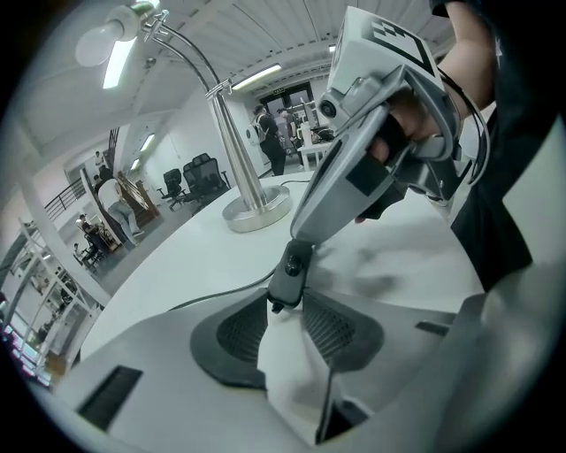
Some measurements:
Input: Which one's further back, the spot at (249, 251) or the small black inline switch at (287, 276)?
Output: The spot at (249, 251)
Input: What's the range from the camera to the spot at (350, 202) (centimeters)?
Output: ~7.5 centimeters
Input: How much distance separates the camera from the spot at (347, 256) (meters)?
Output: ~0.139 meters
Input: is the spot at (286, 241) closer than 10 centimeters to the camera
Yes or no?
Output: No
